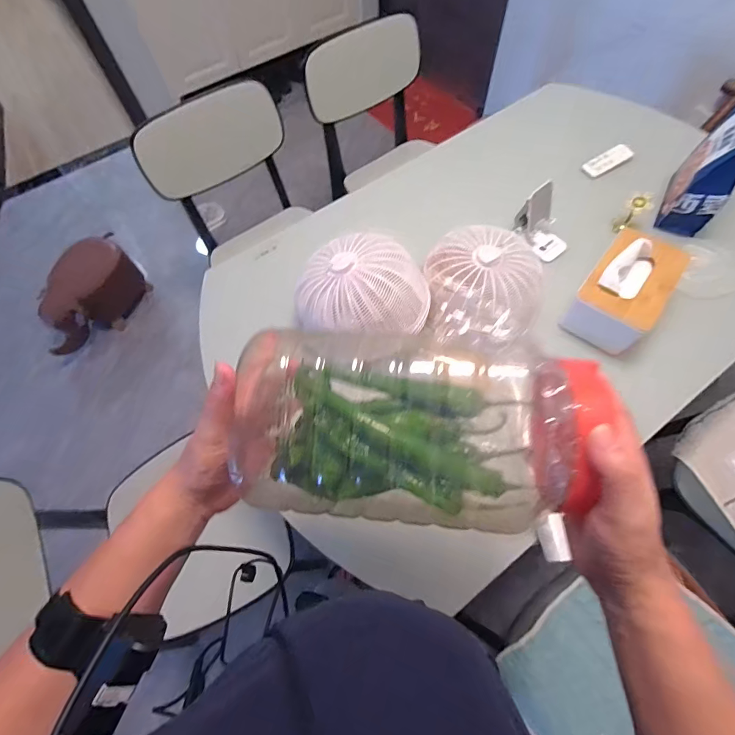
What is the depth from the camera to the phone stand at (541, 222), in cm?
81.9
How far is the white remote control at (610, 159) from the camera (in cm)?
94.0
